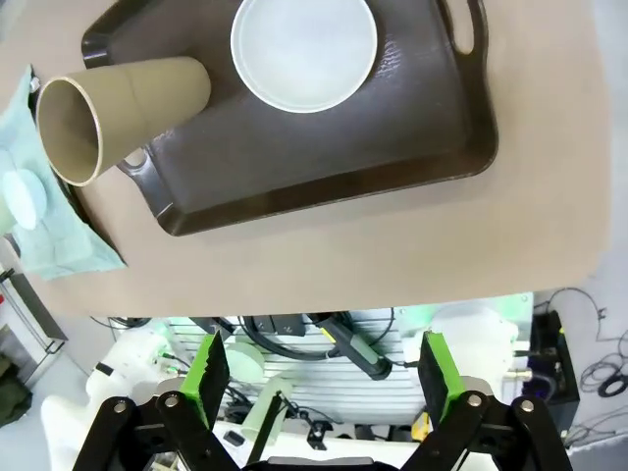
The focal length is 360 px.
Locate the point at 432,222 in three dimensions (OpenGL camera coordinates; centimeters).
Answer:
(11.9, 2.1, -34.9)

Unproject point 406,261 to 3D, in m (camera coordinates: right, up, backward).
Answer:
(0.100, -0.020, -0.383)

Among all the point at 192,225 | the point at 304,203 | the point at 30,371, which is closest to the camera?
the point at 304,203

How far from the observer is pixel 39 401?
113.93 inches

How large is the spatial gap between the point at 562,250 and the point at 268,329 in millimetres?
568

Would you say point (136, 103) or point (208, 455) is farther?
point (136, 103)

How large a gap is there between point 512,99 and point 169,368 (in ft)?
3.115

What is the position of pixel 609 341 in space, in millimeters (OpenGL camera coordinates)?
(1564, -524, -1374)

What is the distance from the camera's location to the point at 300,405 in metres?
0.884

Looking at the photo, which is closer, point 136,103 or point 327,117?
point 136,103

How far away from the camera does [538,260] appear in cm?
33.3

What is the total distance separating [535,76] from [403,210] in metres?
0.185

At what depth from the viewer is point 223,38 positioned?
29.8 centimetres

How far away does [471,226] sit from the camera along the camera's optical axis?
13.29 inches

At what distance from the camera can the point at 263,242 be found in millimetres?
426

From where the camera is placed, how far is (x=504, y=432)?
8.2cm

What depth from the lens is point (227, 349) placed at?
75.0 cm

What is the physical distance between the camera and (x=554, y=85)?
0.240 m

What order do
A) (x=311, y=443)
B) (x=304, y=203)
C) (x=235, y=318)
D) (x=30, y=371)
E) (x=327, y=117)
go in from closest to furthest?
(x=327, y=117) → (x=304, y=203) → (x=235, y=318) → (x=311, y=443) → (x=30, y=371)

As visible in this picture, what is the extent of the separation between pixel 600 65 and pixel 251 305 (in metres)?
0.507

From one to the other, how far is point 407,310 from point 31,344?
14.541 feet

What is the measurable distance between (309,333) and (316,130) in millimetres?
478
